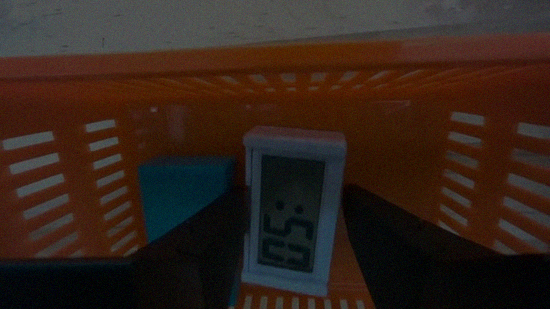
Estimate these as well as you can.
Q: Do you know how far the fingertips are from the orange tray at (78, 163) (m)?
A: 0.081
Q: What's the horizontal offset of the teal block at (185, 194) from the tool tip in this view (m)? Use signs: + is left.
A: 0.045
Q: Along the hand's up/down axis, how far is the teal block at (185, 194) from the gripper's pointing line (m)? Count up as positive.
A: 0.004
